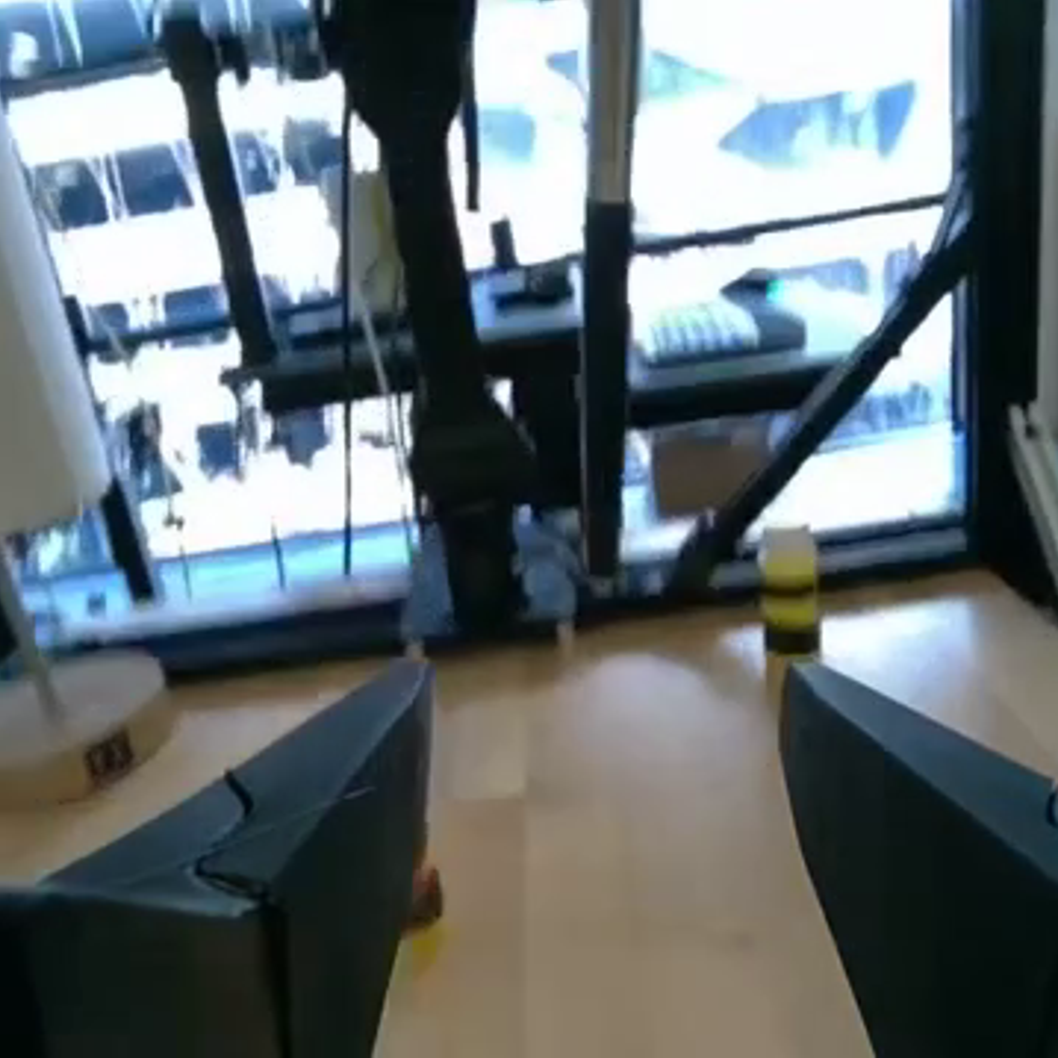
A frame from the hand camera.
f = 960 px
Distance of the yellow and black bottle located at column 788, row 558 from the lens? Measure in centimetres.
55.3 centimeters
